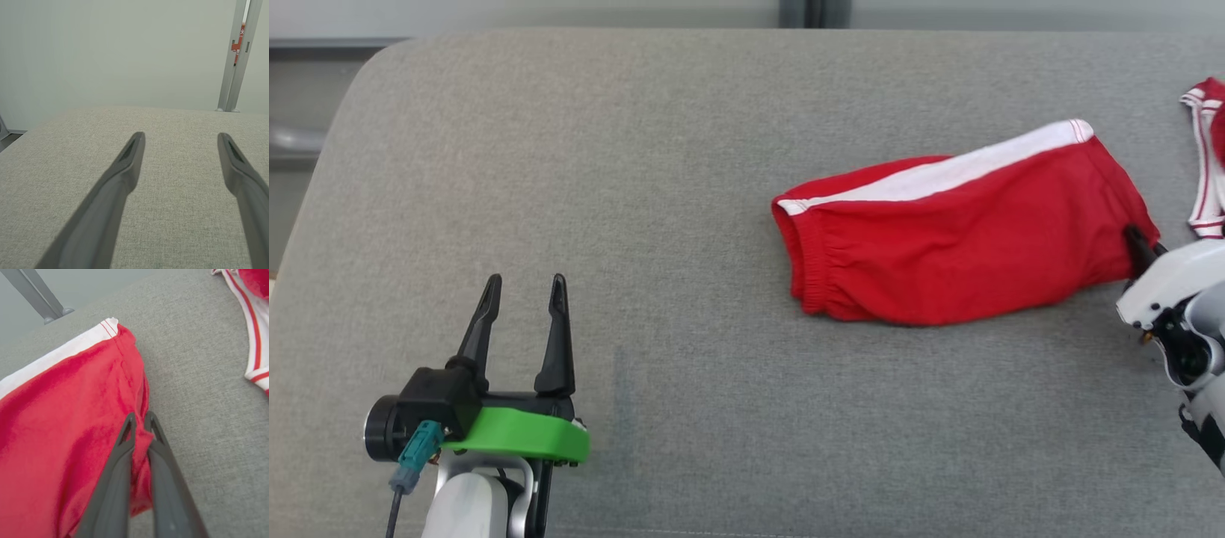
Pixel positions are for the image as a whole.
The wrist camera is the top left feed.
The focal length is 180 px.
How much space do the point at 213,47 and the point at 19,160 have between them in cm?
63.0

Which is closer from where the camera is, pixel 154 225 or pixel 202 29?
pixel 154 225

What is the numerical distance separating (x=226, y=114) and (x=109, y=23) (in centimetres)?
50.4

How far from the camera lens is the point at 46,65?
2.526 ft

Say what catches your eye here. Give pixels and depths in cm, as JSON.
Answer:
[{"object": "metal post", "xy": [242, 57], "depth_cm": 58.1}]

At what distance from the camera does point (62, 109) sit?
86.9 centimetres

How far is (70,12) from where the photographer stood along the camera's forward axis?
641 millimetres

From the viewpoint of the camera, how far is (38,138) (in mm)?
381

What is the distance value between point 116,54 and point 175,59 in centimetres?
21.7

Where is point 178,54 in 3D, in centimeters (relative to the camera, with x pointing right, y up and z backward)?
(15.7, 29.1, -63.1)

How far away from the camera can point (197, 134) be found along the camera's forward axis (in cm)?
32.3

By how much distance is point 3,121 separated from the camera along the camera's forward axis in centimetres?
97.7

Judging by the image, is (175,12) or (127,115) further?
(175,12)

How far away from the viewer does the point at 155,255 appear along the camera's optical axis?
175 mm

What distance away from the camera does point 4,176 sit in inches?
11.82

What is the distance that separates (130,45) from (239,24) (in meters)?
0.383

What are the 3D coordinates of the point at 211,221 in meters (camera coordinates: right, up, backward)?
(0.084, -0.097, -0.190)

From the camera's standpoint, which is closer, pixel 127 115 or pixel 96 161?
pixel 96 161
